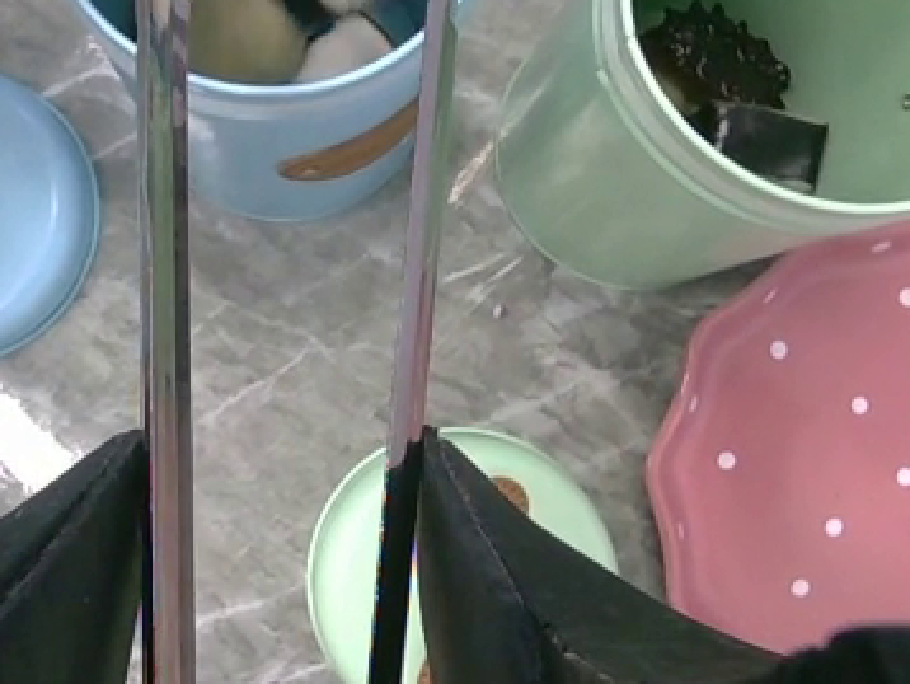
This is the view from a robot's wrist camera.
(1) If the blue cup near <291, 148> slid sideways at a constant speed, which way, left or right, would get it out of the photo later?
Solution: right
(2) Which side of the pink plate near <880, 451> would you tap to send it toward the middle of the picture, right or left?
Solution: right
